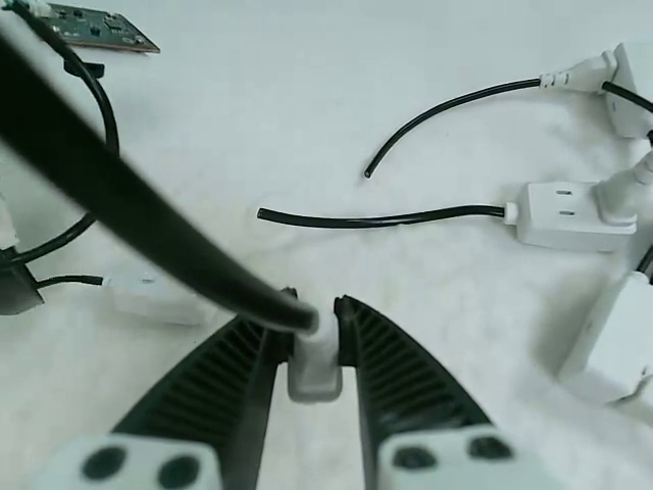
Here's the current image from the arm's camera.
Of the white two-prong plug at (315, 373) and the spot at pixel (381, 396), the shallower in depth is the spot at pixel (381, 396).
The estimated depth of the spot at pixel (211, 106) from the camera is 12.2 inches.
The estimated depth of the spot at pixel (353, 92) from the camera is 11.7 inches.
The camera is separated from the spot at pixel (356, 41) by 12.5 inches.
